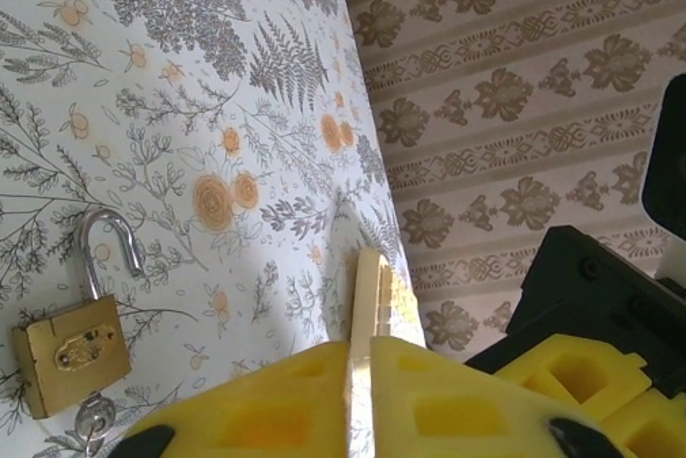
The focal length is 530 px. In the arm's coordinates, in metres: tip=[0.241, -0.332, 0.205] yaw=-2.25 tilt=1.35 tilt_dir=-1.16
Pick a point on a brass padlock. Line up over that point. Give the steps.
Brass padlock: pixel (71, 354)
Going straight down, the gripper lands: left of the picture
Gap right in the picture ≈ 0.062 m
Gap up in the picture ≈ 0.037 m
Picture right, in the arm's axes = (cos(yaw), sin(yaw)) = (cos(-2.25), sin(-2.25)) = (-0.628, -0.778)
Picture up, in the arm's axes = (-sin(yaw), cos(yaw)) = (0.778, -0.628)
Move = gap right × picture right + gap up × picture up = 0.062 × (-0.628, -0.778) + 0.037 × (0.778, -0.628) = (-0.010, -0.071) m
New position = tip + move = (0.241, -0.332) + (-0.010, -0.071) = (0.231, -0.403) m
Length of the move = √((-0.010)² + (-0.071)²) = 0.072 m
Lined up before moving (within 0.02 m)? 0.072 ≥ 0.02, so no
